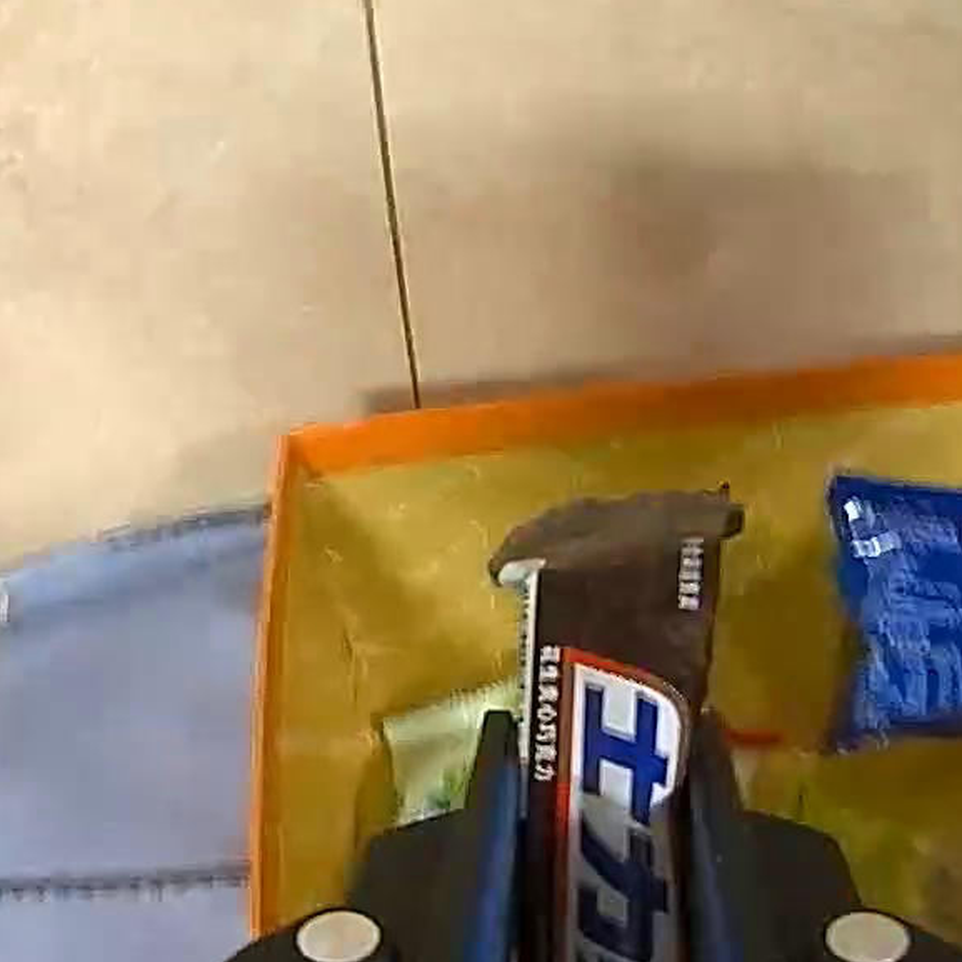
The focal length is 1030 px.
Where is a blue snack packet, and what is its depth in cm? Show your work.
Pixel: (927, 614)
Endpoints: (932, 484), (935, 739)
Span in the image = √((935 - 932)² + (739 - 484)²) = 255 px
Actual span ≈ 9.6 cm
Distance = focal length · actual span / span in the image = 1030 · 9.6 / 255 = 38.8 cm
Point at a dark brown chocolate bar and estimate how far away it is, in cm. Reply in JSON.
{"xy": [619, 814], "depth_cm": 10.4}
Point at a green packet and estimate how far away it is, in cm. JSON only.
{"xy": [435, 731], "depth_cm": 34.9}
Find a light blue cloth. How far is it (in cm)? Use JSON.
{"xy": [60, 731], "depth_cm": 37.0}
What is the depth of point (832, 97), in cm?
34.7
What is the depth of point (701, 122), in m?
0.349
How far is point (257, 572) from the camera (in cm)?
41.5
